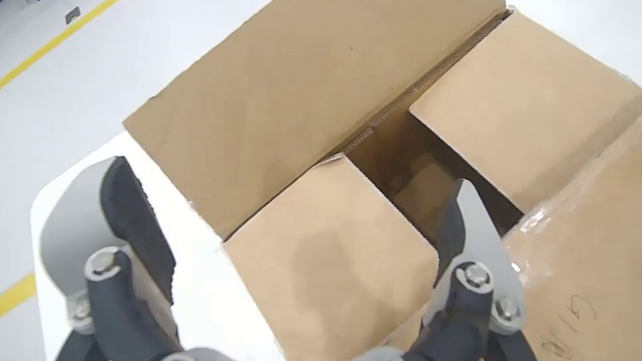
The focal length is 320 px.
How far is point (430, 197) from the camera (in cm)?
36.9
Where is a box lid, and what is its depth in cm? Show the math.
Location: (292, 84)
Opposite edges: (270, 4), (365, 122)
Size in the image = √((365 - 270)² + (122 - 4)²) = 151 px
Real size ≈ 12.0 cm
Depth = focal length · real size / size in the image = 320 · 12.0 / 151 = 25.4 cm
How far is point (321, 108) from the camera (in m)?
0.256
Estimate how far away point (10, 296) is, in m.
1.274
